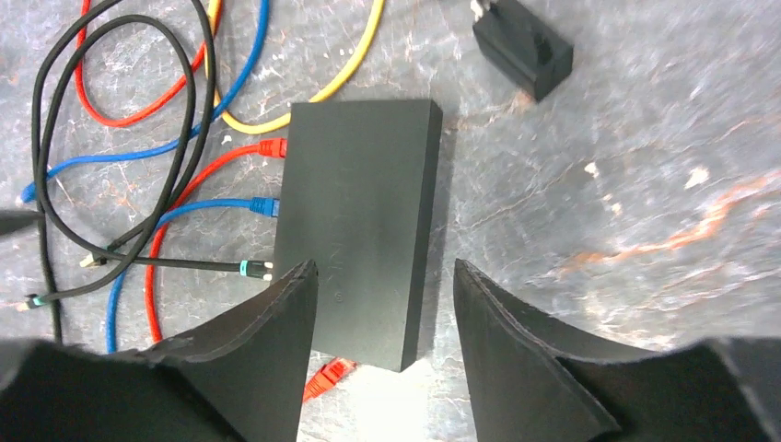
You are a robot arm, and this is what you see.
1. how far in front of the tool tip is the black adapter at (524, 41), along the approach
Approx. 117 millimetres.
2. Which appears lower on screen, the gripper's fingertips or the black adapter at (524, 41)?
The gripper's fingertips are lower in the image.
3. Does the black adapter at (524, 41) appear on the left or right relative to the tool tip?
My answer: right.
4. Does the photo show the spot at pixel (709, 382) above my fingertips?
No.
